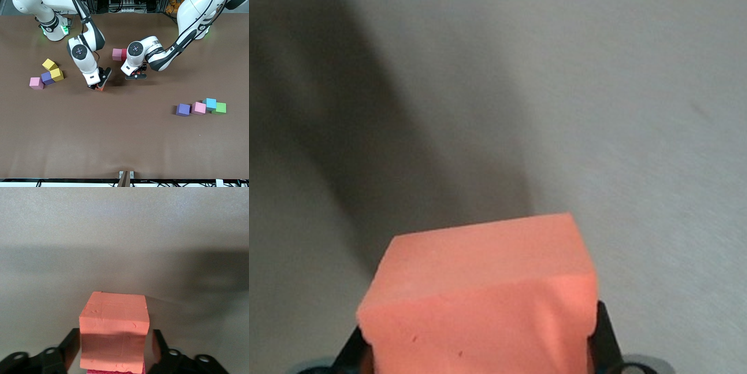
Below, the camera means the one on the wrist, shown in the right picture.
Depth reading at the cube at (481, 302)? 133 millimetres
In the actual world, the cube at (481, 302) is how far from the point at (499, 129)? 103 millimetres
The point at (635, 41) to the point at (439, 192), how far? 104 millimetres
For the point at (271, 321) and the point at (635, 41), whose distance to the camera is larger? the point at (271, 321)
Are the camera and the point at (499, 129) separated by more than 300 millimetres? True or false? false
What's the distance from my viewpoint to the point at (439, 192)? 228 millimetres
Please tell me the depth of the point at (545, 88) as seen from the camera. 218 millimetres
If you measured straight from the point at (271, 321) to the point at (545, 88) with a ruler, what would you get? 157 millimetres
